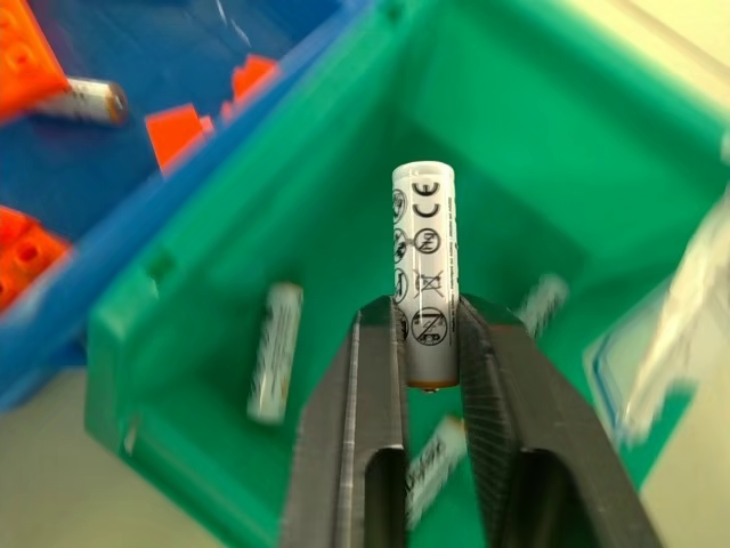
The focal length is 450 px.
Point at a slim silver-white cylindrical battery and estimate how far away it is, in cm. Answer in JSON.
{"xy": [426, 275], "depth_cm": 9.3}
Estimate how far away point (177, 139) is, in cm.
18.2
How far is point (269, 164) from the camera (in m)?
0.113
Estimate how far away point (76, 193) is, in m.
0.179
